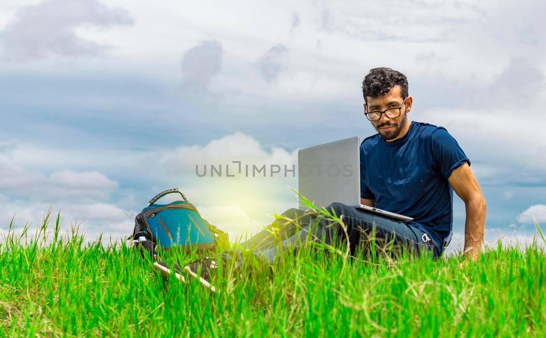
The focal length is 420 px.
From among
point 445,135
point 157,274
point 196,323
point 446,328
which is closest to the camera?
point 446,328

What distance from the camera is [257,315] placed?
8.82 ft

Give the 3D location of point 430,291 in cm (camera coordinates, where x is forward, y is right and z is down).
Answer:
(250, 93, 73)

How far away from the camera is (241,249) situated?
10.5ft

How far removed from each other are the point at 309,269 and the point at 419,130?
2697 millimetres

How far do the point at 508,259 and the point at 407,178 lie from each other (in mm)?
1260

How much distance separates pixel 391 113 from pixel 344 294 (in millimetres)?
3154

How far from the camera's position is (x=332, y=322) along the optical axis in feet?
7.57

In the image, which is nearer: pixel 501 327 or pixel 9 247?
pixel 501 327

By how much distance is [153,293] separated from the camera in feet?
10.6

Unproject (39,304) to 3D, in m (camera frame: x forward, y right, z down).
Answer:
(3.69, -2.03, 1.18)

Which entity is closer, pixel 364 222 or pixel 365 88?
pixel 364 222

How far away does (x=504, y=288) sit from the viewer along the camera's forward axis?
2820 millimetres

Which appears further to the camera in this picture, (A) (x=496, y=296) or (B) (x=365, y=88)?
(B) (x=365, y=88)

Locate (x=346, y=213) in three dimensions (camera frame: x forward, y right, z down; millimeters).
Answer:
(3691, 637, 384)

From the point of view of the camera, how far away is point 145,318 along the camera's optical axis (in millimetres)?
2959

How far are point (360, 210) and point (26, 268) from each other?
3.41 metres

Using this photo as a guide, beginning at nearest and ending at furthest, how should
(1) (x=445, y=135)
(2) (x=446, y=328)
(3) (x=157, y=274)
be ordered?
(2) (x=446, y=328), (3) (x=157, y=274), (1) (x=445, y=135)

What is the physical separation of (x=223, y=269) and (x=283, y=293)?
20.3 inches

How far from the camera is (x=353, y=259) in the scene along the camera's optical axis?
3.88 metres

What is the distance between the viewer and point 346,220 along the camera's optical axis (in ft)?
12.0

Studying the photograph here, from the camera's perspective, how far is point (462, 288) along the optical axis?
2.82 m

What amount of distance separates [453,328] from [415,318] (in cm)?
20
